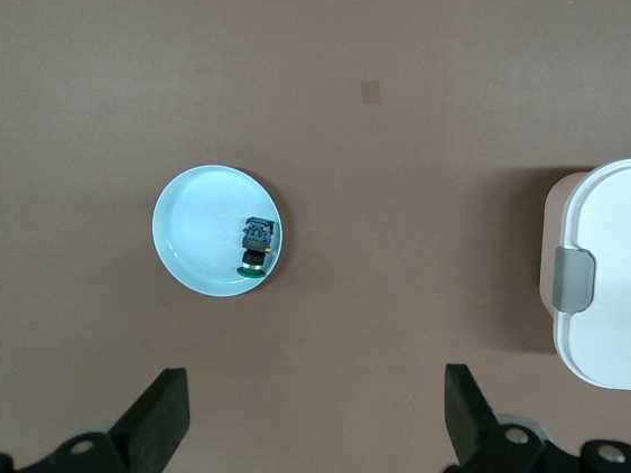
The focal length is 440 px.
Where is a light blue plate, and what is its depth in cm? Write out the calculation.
Position in the image: (202, 210)
Edge pixels: (217, 166), (217, 295)
Size in the image = 295 − 166 = 129 px
Real size ≈ 18.1 cm
Distance = focal length × real size ÷ size in the image = 440 × 18.1 ÷ 129 = 61.7 cm
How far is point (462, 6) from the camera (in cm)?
53.7
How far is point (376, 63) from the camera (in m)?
0.558
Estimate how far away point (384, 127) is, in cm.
56.9
